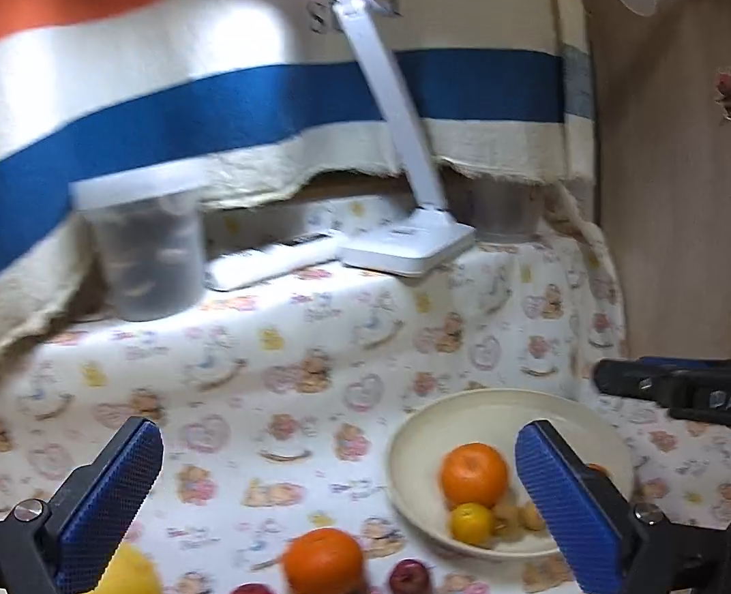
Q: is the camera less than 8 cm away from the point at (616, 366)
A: no
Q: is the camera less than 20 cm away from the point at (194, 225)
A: no
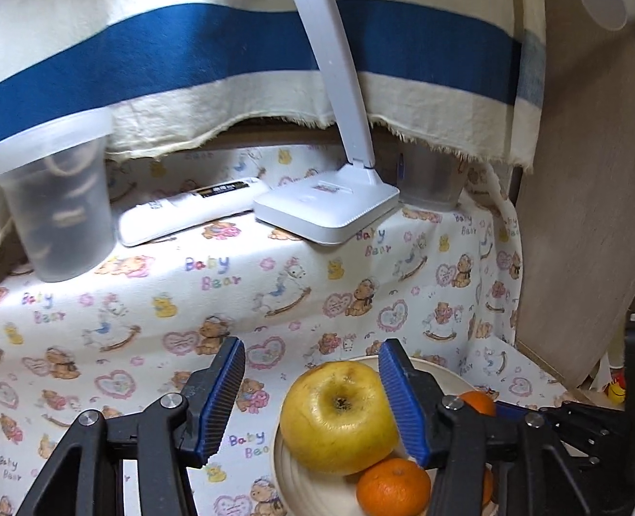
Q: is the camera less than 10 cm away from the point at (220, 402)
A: yes
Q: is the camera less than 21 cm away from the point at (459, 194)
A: no
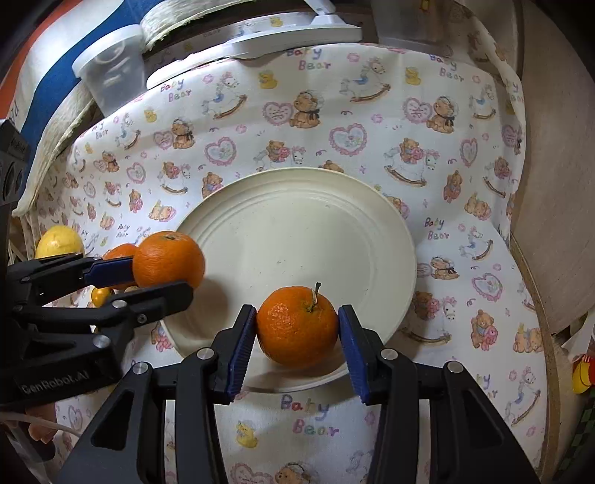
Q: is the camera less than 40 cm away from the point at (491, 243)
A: yes
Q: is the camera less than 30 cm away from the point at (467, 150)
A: yes
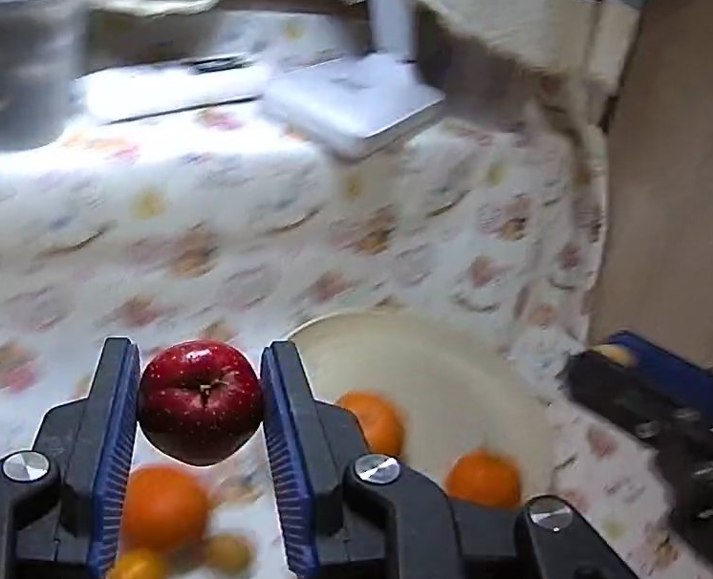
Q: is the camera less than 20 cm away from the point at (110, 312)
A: no
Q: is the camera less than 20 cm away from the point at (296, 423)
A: yes
